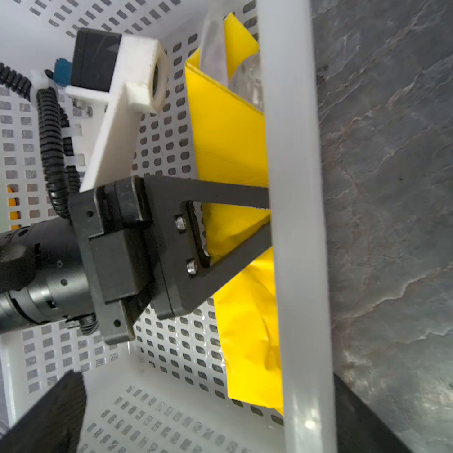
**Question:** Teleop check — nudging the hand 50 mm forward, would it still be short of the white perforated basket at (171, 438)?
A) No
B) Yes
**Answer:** B) Yes

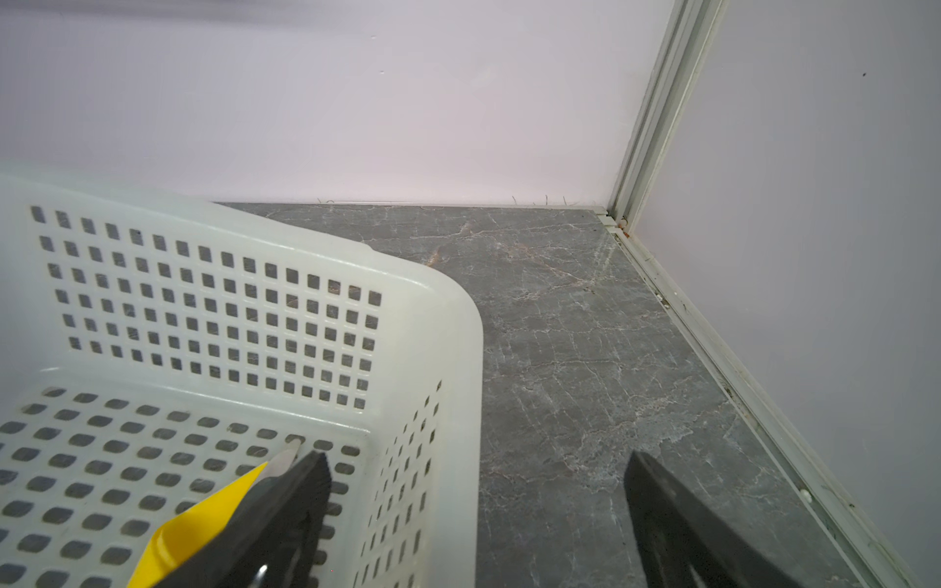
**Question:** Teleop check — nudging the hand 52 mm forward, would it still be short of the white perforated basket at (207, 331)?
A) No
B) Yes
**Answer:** B) Yes

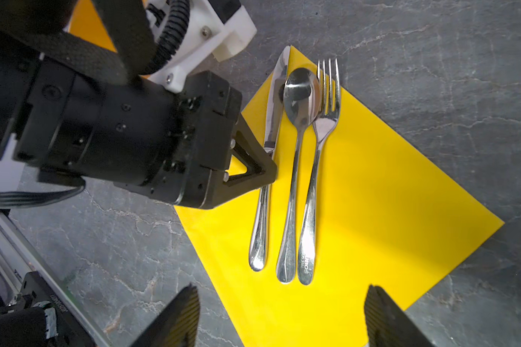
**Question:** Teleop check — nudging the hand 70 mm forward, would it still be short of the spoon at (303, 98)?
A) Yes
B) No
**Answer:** A) Yes

